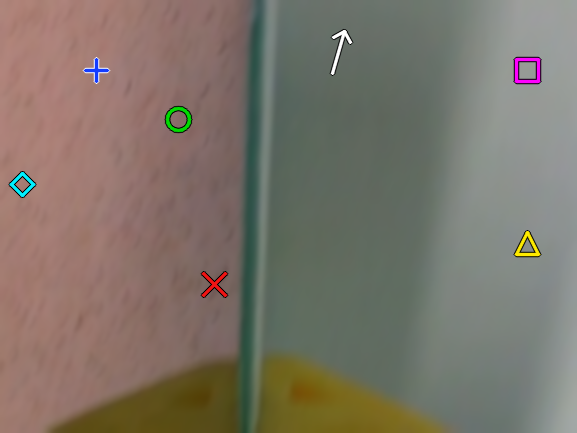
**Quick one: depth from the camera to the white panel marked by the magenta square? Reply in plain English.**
I'd estimate 16.5 centimeters.

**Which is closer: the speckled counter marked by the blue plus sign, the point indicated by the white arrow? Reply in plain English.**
The point indicated by the white arrow sits closer.

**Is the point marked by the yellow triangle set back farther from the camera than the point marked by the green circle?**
Nope.

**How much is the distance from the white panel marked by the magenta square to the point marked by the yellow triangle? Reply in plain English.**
~4.1 centimeters

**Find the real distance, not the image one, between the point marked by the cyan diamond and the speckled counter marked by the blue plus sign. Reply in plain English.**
I get 8.0 centimeters.

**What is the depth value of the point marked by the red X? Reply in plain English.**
25.8 centimeters.

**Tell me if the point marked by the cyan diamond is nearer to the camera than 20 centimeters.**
Nope.

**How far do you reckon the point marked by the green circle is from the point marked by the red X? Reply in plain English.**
6.2 centimeters or so.

